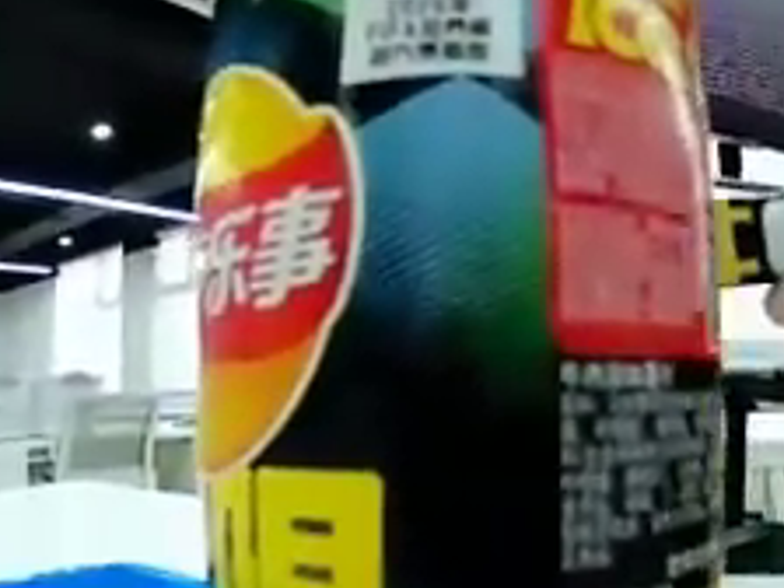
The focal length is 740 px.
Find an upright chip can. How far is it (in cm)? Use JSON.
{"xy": [467, 502], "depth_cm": 6.7}
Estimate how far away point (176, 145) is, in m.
4.461
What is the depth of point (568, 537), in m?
0.069
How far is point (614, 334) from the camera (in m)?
0.071
